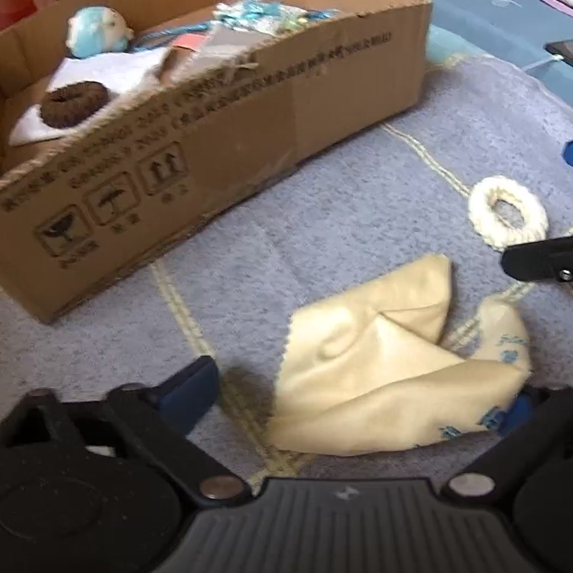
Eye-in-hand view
Checking: how far is the cream scrunchie at (509, 215) from my camera right now in mm? A rough figure will do. Leave out the unit. 213
To grasp the crumpled pale yellow cloth at (386, 375), what opening width is needed in mm? A rough figure will do. Leave out the unit. 99
I want to know how far the crumpled pale yellow cloth at (386, 375) is from the camera. Report lengths in mm. A rough figure will do. Leave out the unit. 143
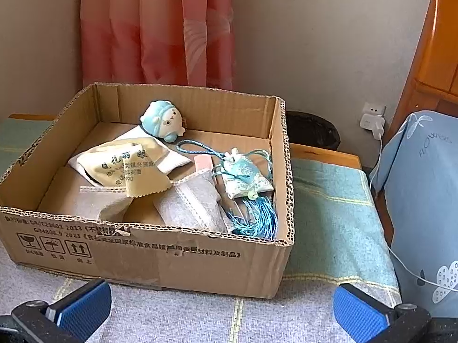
Checking: how far is the tassel at (259, 218) from my camera right now in mm? A rough figure will do. Leave out the unit. 331
To grasp the small blue plush toy at (162, 121), what opening width is needed in mm? A rough figure will do. Leave out the unit. 56
I want to know how far the small blue plush toy at (162, 121) is from the camera. Report lengths in mm. A rough figure will do. Leave out the unit. 408
